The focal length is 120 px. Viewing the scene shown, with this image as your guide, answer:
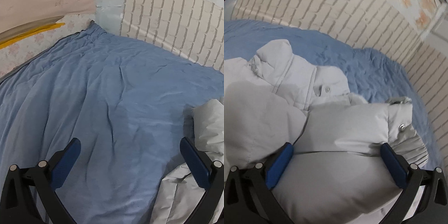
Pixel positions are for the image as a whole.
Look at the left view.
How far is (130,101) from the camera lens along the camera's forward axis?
35.2 cm

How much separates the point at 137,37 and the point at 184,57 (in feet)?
1.448

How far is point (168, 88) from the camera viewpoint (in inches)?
16.63

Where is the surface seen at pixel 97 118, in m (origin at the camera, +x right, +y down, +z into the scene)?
(-0.036, 0.016, 0.294)

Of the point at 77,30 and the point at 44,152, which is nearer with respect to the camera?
the point at 44,152

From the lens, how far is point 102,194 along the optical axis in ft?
0.589

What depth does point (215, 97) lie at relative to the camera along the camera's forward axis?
0.421 meters

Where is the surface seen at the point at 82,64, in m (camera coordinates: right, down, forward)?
(-0.140, -0.212, 0.508)

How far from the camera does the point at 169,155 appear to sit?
0.780ft

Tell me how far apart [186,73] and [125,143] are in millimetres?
544

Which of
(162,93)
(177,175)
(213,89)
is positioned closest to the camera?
(177,175)

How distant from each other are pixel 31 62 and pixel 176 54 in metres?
1.029

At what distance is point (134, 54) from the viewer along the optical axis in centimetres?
64.6

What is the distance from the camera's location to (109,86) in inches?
15.58

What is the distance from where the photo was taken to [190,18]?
1.802ft

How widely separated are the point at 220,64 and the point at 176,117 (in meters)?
0.855

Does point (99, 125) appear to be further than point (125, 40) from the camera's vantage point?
No
